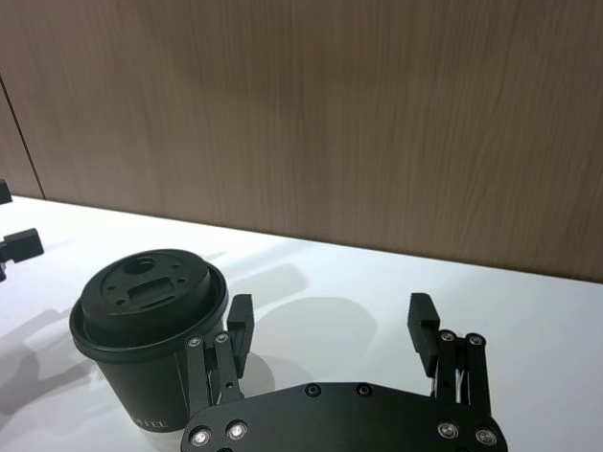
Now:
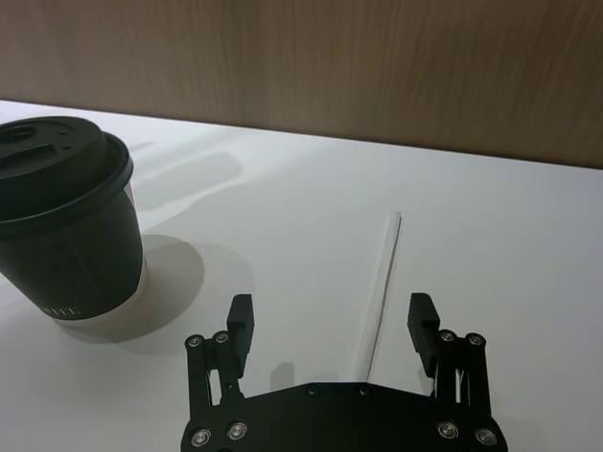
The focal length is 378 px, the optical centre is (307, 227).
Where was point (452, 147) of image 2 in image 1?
[507, 265]
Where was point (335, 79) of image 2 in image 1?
[392, 202]
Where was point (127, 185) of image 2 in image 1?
[223, 311]
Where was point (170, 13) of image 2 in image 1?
[251, 147]
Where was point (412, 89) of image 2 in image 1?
[466, 213]
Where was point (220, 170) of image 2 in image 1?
[287, 283]
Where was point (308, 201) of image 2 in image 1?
[370, 318]
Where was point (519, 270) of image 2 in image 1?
[594, 407]
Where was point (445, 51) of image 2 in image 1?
[496, 181]
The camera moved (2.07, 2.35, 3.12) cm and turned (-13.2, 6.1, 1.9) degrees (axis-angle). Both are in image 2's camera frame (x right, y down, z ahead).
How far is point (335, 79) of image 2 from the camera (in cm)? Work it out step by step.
In image 1: (392, 202)
Lens distortion: small
With the camera's turn undone = (392, 202) rotated by (13.2, -6.1, -1.9) degrees = (351, 111)
Shift in y = 111 - 79 = 32 px
Pixels from centre = 111 - 227 = -116 px
Depth = (focal length · move down - pixels from centre · move ahead) / shift = (378 · 2.35 - (-116) · 3.12) / 32 = (888.3 - (-361.92)) / 32 = 1250.22 / 32 = 39.1 cm
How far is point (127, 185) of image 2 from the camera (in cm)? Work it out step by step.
In image 1: (223, 311)
Lens distortion: small
With the camera's turn undone = (223, 311) rotated by (13.2, -6.1, -1.9) degrees = (184, 227)
Shift in x = 184 - 127 = 57 px
Pixels from centre = 184 - 307 = -123 px
Depth = (focal length · move right - pixels from centre · move ahead) / shift = (378 · 2.07 - (-123) · 3.12) / 57 = (782.46 - (-383.76)) / 57 = 1166.22 / 57 = 20.5 cm
